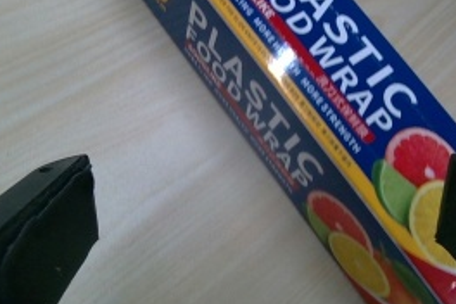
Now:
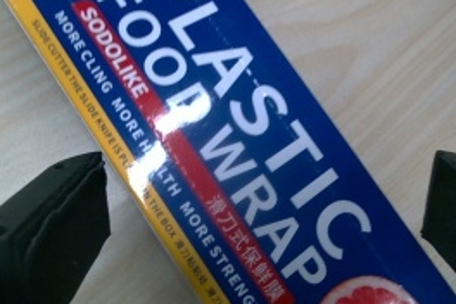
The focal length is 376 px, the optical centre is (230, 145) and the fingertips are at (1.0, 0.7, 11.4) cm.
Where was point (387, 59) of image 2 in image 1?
[407, 26]
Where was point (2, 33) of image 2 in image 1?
[129, 4]
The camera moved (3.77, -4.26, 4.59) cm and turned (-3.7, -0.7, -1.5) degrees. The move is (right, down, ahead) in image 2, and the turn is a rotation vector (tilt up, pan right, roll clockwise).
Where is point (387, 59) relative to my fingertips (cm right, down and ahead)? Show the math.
Match in image 1: (407, 26)
Lens distortion: small
Corrected for the turn = (407, 26) rotated by (3.7, 0.7, 1.5) degrees = (420, 3)
Parallax in y = 3 - 59 = -56 px
Pixels from centre = 3 - 145 = -142 px
Depth = (focal length × move down - pixels from centre × move ahead) / parallax = (376 × (-4.26) - (-142) × 4.59) / (-56) = (-1601.76 - (-651.78)) / (-56) = -949.98 / (-56) = 17.0 cm
Right of the camera = (x - centre x) × depth / focal length = (387 - 230) × 17.0 / 376 = 7.1 cm
Down from the camera = (y - centre y) × depth / focal length = (59 - 145) × 17.0 / 376 = -3.9 cm
Offset = (right, down, depth) - fingertips = (7.1, -3.9, 17.0) - (1.0, 0.7, 11.4) = (6.1, -4.6, 5.6) cm
If I closed now, would that point be between the fingertips? no
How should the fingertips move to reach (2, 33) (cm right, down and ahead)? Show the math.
Match in image 1: (129, 4)
Lens distortion: small
Corrected for the turn = (129, 4) rotated by (3.7, 0.7, 1.5) degrees = (135, -27)
Parallax in x = 135 - 2 = 133 px
Pixels from centre = 135 - 230 = -95 px
Depth = (focal length × move right - pixels from centre × move ahead) / parallax = (376 × 3.77 - (-95) × 4.59) / 133 = (1417.52 - (-436.05)) / 133 = 1853.57 / 133 = 13.9 cm
Right of the camera = (x - centre x) × depth / focal length = (2 - 230) × 13.9 / 376 = -8.4 cm
Down from the camera = (y - centre y) × depth / focal length = (33 - 145) × 13.9 / 376 = -4.1 cm
Offset = (right, down, depth) - fingertips = (-8.4, -4.1, 13.9) - (1.0, 0.7, 11.4) = (-9.4, -4.8, 2.5) cm
If I closed now, would that point be between the fingertips? no
